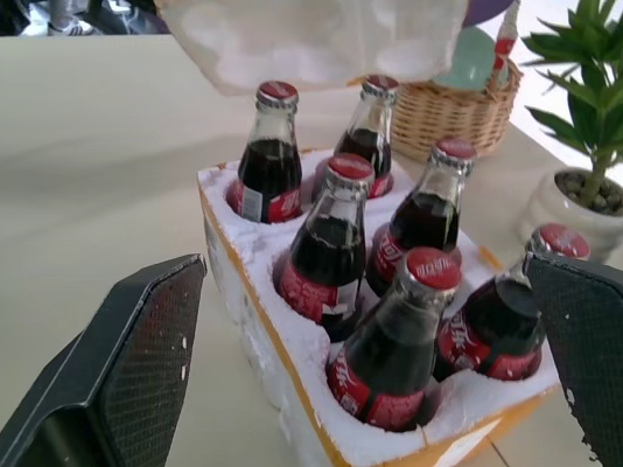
**Question:** So how far away from us is the spot at pixel (343, 222) in this picture? I need it in cm. Return JSON.
**Answer:** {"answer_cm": 25.9}

**Question:** Tell me which of the spot at pixel (250, 193) and the spot at pixel (352, 227) is more distant from the lens. Return JSON.
**Answer:** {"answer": "spot at pixel (250, 193)"}

**Question:** Guess how far the spot at pixel (504, 450) is from the lens. I need it in cm. Return JSON.
**Answer:** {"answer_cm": 34.3}

**Question:** please estimate depth for the spot at pixel (133, 426)
I need it in cm. Return JSON.
**Answer:** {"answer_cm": 6.4}

**Question:** Tell me how far into the scene the spot at pixel (449, 346) sits, measured from the camera. I need it in cm. Return JSON.
**Answer:** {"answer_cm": 28.0}

**Question:** Work out how far the spot at pixel (450, 408) is from the camera's viewpoint. I need it in cm. Return JSON.
**Answer:** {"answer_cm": 24.4}

